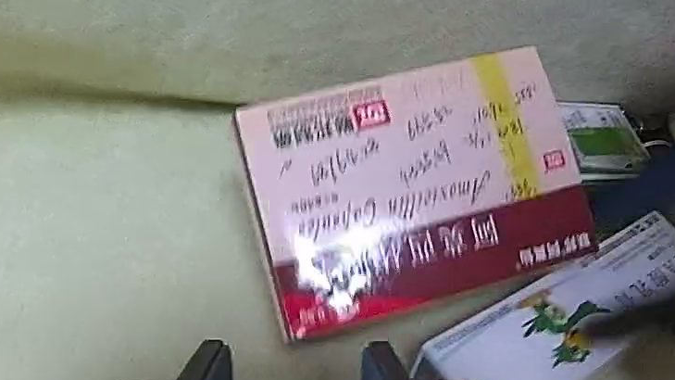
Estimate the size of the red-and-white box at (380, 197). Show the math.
True span ≈ 10.0 cm
Edge pixels: (260, 226), (573, 152)
Span in pixels = sqrt((573 - 260)^2 + (226 - 152)^2) = 322 px
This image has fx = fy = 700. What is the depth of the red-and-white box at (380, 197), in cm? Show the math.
Distance = focal length * true span / span in pixels = 700 * 10.0 / 322 = 21.7 cm
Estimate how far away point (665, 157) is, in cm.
22.2
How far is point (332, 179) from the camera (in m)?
0.210
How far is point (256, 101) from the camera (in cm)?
29.7
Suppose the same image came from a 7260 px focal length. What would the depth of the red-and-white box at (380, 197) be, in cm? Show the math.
Distance = focal length * true span / span in pixels = 7260 * 10.0 / 322 = 225.5 cm
